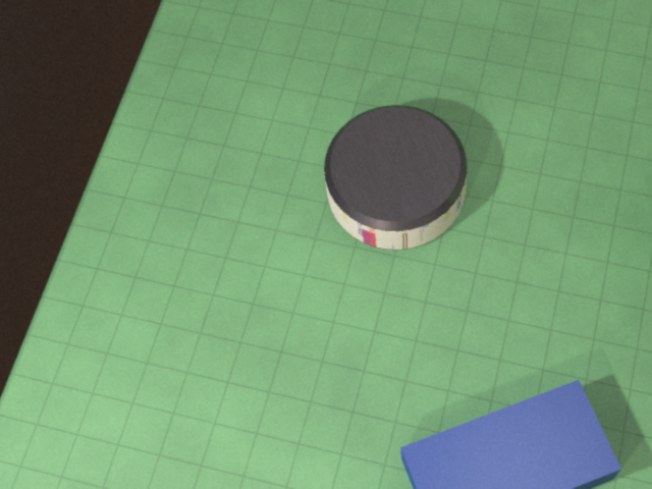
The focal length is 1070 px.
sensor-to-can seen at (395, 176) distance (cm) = 62.8
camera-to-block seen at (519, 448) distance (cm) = 56.5
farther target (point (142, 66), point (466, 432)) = point (142, 66)
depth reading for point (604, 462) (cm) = 55.8
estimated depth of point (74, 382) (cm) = 62.8
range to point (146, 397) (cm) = 62.1
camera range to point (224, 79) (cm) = 70.7
